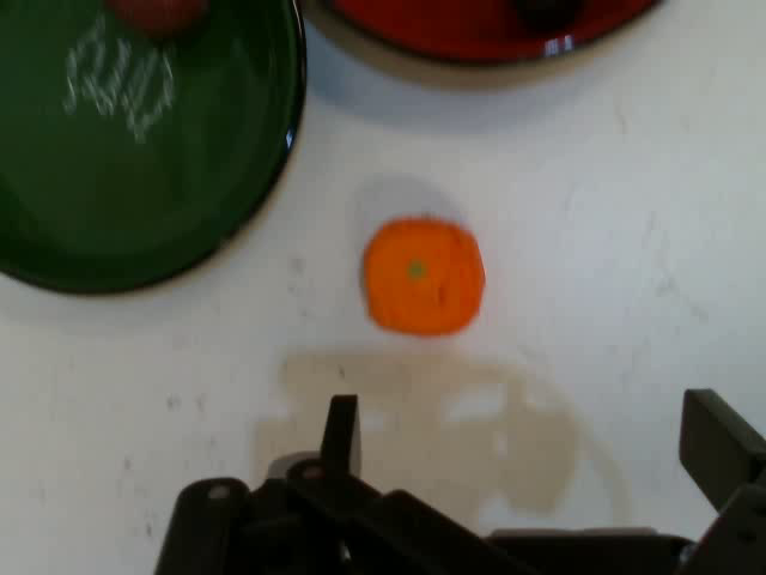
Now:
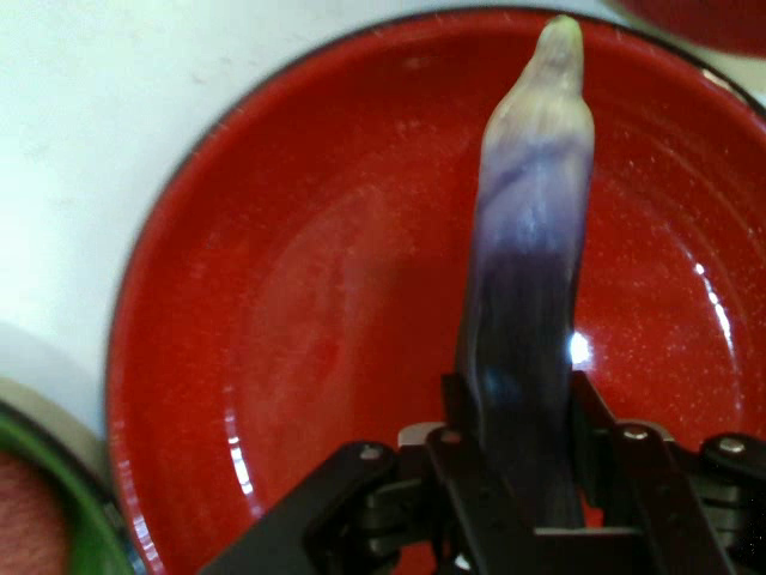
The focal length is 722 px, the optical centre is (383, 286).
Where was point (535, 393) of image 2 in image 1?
out of view
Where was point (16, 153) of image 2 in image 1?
out of view
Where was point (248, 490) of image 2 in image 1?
out of view
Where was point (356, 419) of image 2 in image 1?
out of view
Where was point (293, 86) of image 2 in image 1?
out of view
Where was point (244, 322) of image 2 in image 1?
out of view
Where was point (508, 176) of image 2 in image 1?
out of view
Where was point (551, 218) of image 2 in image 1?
out of view
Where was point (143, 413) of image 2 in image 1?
out of view
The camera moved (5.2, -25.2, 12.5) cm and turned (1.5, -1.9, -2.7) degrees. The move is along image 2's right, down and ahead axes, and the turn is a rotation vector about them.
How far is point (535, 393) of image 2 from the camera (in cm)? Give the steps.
Same point in image 1: out of view, so can't triangulate
Depth by eye ≈ 16.6 cm
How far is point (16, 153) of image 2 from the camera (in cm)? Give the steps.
Same point in image 1: out of view, so can't triangulate
Depth by eye ≈ 28.9 cm
